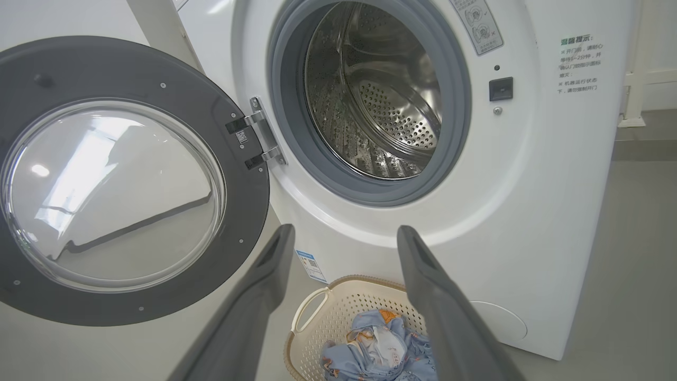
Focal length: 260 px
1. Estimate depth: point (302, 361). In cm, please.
46.0 cm
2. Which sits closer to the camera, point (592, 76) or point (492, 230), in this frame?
point (592, 76)
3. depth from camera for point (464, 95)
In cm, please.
28.1 cm
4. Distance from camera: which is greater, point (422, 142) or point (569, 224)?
point (422, 142)
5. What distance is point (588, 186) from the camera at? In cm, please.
24.3 cm
